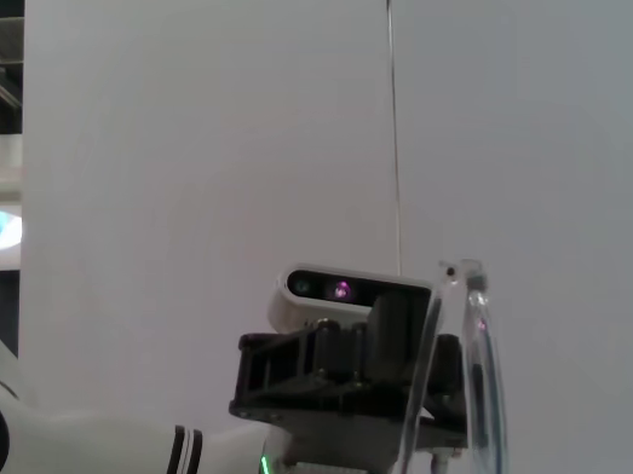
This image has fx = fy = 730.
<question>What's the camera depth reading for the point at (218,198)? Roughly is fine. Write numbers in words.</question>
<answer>Seven hundred fifty-seven millimetres.</answer>
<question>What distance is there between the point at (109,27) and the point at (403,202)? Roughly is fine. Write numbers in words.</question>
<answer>Three hundred sixty-three millimetres.</answer>
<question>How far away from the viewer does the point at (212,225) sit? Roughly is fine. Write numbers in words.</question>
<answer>Seven hundred fifty-three millimetres.</answer>
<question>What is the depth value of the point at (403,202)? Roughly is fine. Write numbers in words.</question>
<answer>Seven hundred fifty-seven millimetres.</answer>
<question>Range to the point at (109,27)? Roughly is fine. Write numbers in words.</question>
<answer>Seven hundred eighty-two millimetres.</answer>
